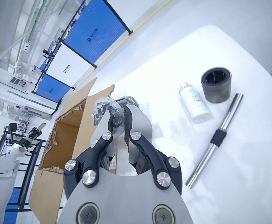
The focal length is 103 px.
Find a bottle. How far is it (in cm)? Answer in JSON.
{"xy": [195, 103], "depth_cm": 23.0}
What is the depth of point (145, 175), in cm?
6.2
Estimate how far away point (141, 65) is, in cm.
169.8
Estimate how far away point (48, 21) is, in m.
3.06
